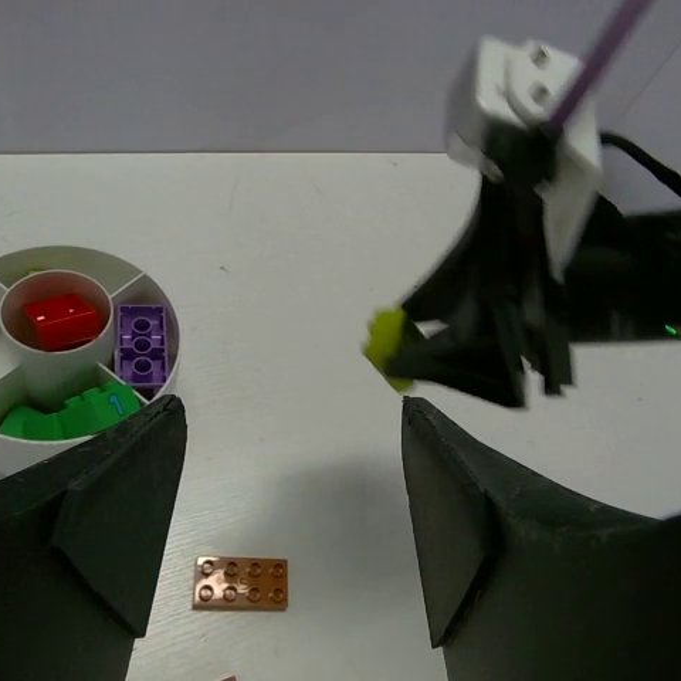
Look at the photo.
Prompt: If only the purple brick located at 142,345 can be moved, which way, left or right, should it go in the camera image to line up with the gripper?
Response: right

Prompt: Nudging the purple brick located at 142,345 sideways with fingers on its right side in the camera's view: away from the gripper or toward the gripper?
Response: away from the gripper

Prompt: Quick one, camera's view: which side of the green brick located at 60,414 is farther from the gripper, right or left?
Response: left

